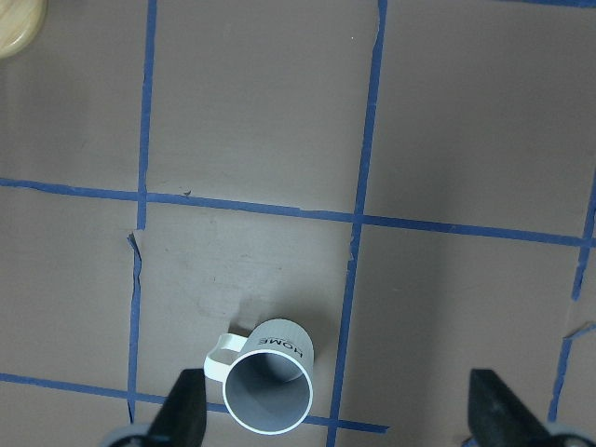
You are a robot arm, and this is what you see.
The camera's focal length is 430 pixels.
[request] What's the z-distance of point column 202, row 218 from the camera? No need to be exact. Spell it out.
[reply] nineteen inches
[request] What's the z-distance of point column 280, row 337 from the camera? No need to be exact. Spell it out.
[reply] seventeen inches
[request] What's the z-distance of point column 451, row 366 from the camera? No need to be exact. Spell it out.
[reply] nineteen inches
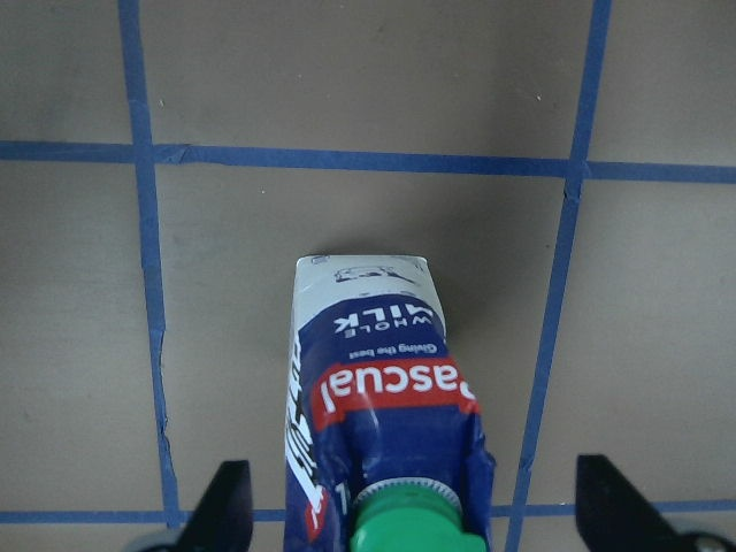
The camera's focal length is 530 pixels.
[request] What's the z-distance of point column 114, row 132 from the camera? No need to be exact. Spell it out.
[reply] eleven inches
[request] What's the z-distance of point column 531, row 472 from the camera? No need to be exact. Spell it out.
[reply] fifteen inches
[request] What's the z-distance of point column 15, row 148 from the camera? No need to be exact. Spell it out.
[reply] eleven inches
